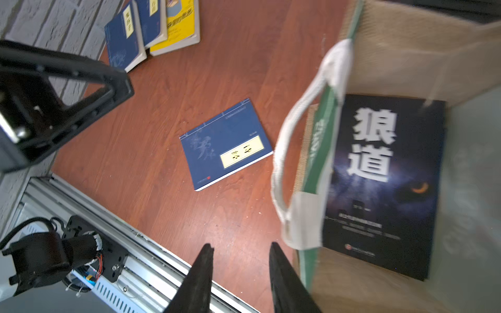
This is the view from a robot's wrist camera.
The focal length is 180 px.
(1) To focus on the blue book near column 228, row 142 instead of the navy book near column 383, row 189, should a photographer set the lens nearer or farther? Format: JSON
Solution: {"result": "farther"}
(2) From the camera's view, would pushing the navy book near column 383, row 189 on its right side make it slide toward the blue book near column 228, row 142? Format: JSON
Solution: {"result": "yes"}
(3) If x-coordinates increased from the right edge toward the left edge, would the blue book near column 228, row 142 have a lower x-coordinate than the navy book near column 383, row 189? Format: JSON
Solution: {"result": "no"}
